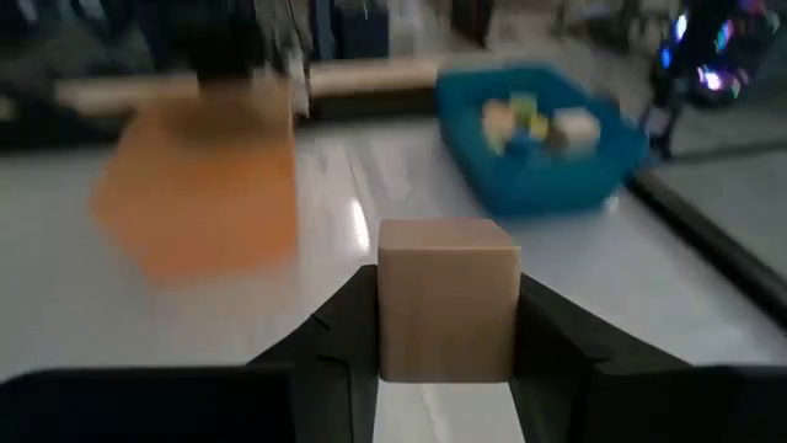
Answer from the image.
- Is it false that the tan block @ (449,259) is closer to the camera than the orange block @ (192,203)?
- No
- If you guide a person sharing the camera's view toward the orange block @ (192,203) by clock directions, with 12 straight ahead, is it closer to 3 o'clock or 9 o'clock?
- 9 o'clock
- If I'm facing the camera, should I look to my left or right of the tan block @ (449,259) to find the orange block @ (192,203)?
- Right
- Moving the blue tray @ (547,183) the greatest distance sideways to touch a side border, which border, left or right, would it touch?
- Left
